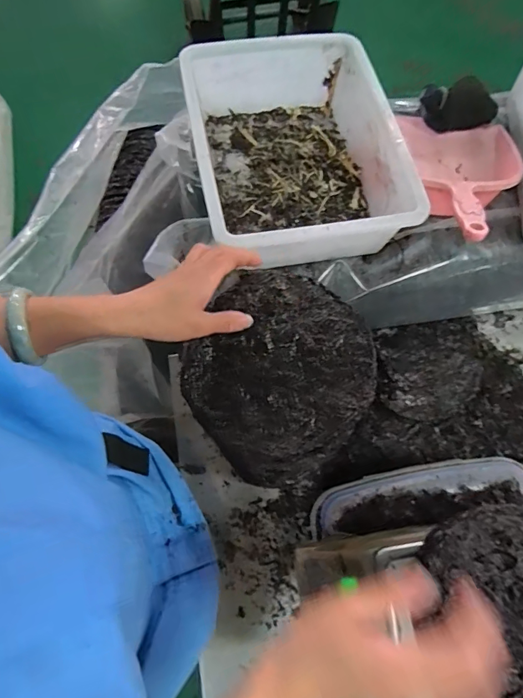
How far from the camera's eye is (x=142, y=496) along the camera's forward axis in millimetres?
494

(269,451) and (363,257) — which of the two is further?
(363,257)

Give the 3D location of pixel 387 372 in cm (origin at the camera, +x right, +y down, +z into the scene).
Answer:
(20.1, 3.7, 70.8)

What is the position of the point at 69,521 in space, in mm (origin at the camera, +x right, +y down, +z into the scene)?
(-106, 95, 247)

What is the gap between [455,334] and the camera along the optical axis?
77.9 cm

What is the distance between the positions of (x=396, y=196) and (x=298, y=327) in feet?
0.866

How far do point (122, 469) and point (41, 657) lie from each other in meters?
0.275

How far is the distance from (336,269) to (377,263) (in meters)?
0.068

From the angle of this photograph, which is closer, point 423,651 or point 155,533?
point 423,651

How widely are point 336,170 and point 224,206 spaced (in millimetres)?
191

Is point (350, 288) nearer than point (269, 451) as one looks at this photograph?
No

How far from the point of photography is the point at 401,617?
11.69 inches

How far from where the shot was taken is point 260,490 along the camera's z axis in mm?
717

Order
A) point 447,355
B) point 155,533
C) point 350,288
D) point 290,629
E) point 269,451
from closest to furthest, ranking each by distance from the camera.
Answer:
point 290,629 < point 269,451 < point 155,533 < point 350,288 < point 447,355

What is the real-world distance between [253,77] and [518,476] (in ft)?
2.269

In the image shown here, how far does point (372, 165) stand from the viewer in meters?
0.665

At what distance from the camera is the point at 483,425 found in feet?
2.363

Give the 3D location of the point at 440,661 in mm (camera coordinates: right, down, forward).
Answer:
(111, 194, 281)

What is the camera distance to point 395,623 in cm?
29.6

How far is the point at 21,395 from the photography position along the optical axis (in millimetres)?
281

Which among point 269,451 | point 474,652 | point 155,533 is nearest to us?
point 474,652

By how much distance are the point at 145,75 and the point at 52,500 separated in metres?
0.731

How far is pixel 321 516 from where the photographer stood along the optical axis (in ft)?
1.847
